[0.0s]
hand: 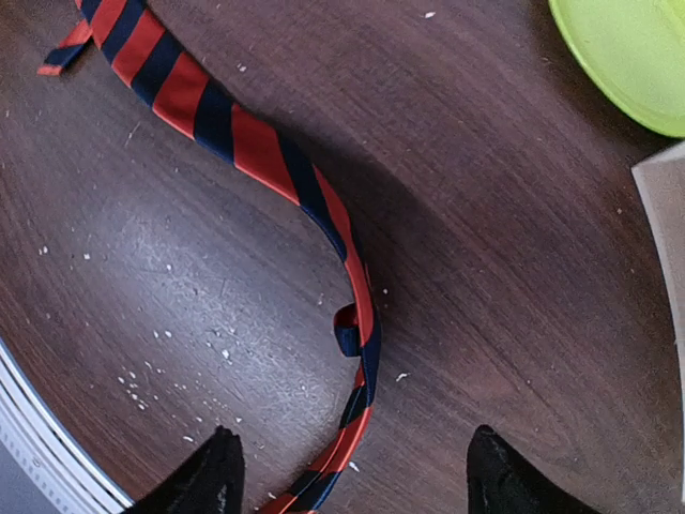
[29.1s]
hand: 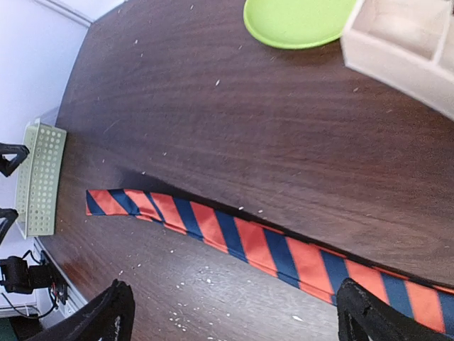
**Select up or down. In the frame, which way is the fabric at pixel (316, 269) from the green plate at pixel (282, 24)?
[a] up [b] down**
[b] down

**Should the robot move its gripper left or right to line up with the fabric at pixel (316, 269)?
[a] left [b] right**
[b] right

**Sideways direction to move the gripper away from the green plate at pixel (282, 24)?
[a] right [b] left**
[b] left

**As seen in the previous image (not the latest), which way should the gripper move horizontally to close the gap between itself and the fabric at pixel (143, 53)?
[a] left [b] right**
[a] left

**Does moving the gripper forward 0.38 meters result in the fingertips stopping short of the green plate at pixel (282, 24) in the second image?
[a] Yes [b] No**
[b] No

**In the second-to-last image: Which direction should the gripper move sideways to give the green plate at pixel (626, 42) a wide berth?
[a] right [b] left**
[b] left

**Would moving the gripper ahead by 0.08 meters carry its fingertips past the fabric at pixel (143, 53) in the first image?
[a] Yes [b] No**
[b] No

